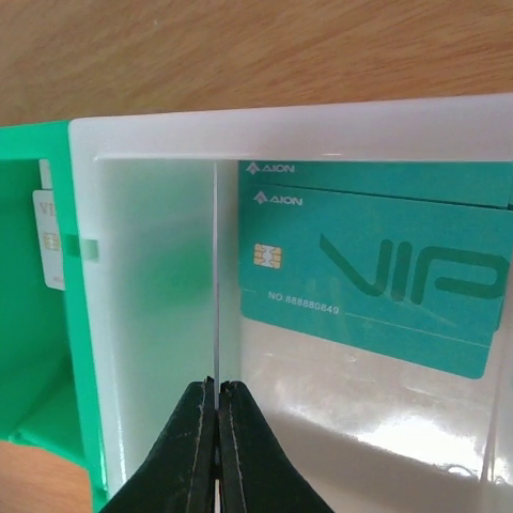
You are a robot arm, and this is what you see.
Tell me how wide the teal card @ <391, 277> is.
54mm, roughly.

Please, the length of the teal card @ <391, 277>?
Estimated 87mm.

Depth to the teal card @ <391, 277>, please.
That's 138mm.

